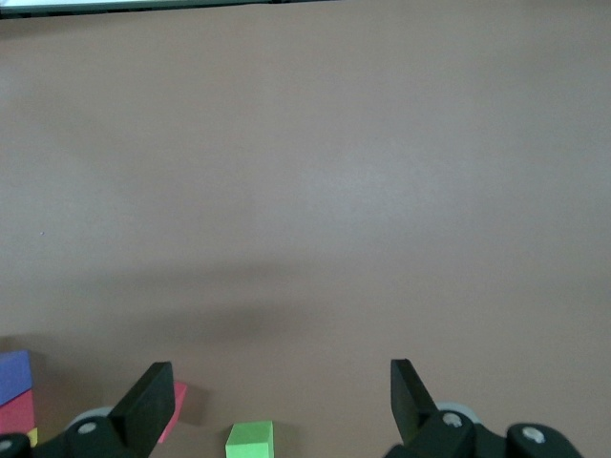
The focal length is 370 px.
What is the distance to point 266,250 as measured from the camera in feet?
1.869

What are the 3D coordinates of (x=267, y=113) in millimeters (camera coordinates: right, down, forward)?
(-61, -180, 565)

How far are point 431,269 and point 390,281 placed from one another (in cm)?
6.5

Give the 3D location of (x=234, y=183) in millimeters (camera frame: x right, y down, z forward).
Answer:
(-113, -72, 568)

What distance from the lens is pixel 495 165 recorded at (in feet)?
1.849

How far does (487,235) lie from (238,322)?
40.7 centimetres

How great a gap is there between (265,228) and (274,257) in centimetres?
4.6

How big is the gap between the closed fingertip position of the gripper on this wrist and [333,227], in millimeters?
413

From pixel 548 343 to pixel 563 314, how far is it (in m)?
0.052

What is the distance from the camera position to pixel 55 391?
577 millimetres

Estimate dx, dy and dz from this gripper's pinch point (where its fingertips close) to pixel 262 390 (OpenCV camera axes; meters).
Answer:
(-0.061, 0.190, 0.411)

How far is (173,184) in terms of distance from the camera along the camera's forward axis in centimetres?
56.8

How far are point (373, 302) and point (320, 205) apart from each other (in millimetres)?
171

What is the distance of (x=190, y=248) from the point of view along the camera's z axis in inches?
22.45

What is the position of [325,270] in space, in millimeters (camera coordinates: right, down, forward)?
(26, 62, 570)

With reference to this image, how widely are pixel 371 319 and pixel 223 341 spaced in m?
0.232

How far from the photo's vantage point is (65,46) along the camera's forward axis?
565 mm

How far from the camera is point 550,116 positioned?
560mm

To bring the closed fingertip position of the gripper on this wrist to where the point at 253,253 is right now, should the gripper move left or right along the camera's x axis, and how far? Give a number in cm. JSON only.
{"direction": "left", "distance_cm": 7.3}

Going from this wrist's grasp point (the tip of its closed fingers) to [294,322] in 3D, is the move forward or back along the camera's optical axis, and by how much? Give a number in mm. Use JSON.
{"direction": "forward", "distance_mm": 408}

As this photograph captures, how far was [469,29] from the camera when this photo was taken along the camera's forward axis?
21.99 inches

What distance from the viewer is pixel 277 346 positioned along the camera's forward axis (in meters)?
0.573
